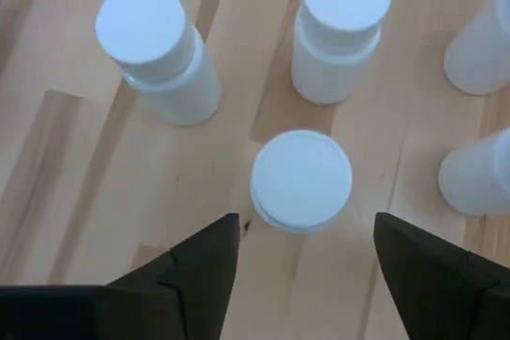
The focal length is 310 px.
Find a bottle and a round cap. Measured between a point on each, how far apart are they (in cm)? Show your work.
Bottle: pixel (148, 36), depth ~ 11.8 cm
Round cap: pixel (301, 168), depth ~ 10.8 cm
Offset in the image plane ~ 7.8 cm
Depth offset = 11.8 - 10.8 = 1.0 cm
Straight-line distance = sqrt(offset in the image plane**2 + depth offset**2) = sqrt(7.8**2 + 1.0**2) = 7.9 cm
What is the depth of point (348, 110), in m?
0.186
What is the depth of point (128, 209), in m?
0.175
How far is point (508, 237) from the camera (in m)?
0.173
